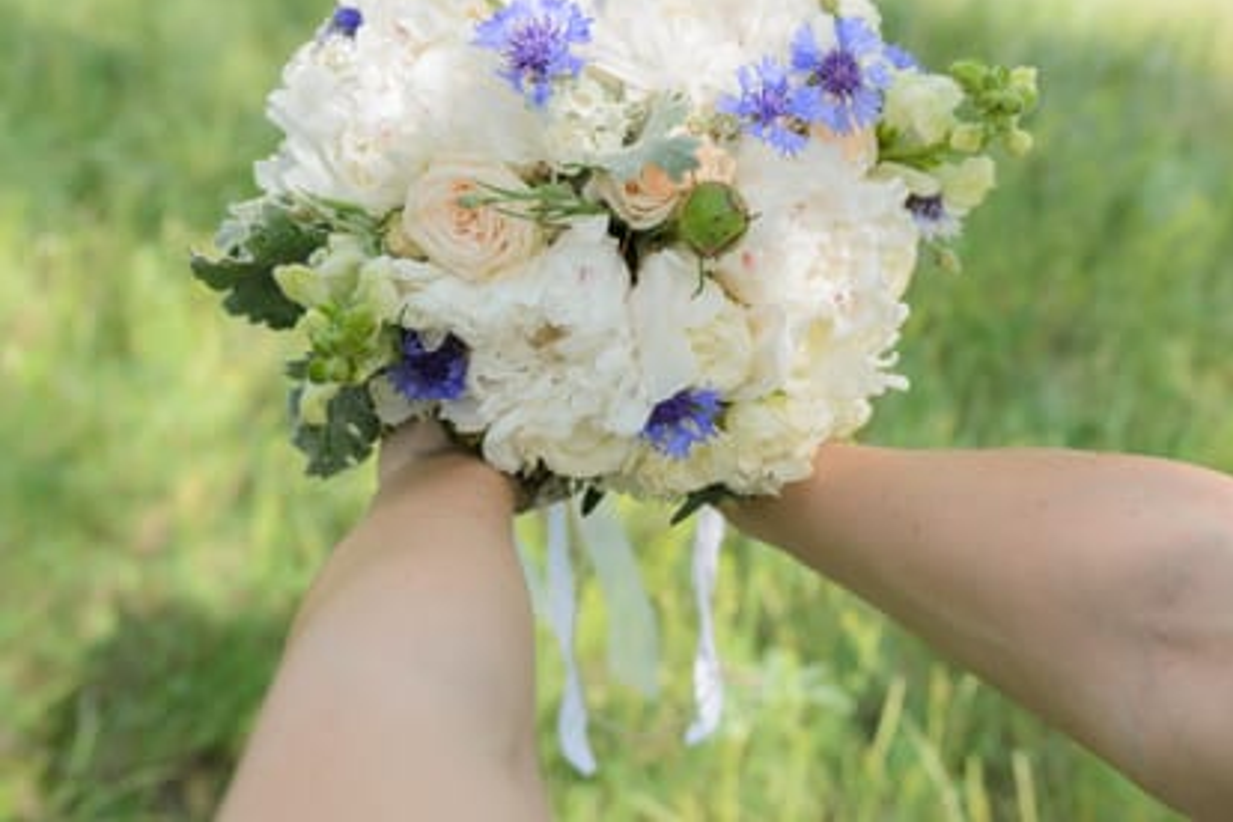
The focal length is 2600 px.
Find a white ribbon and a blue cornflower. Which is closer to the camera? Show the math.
White ribbon: pixel (567, 638), depth ≈ 107.4 cm
Blue cornflower: pixel (537, 43), depth ≈ 92.9 cm
Comparison: 92.9 < 107.4
Answer: blue cornflower
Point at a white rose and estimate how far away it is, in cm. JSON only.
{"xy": [469, 224], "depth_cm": 93.3}
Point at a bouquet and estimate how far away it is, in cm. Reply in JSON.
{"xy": [606, 186], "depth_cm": 94.2}
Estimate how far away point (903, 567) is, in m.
1.010
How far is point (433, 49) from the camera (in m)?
0.957
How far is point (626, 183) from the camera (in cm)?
93.6
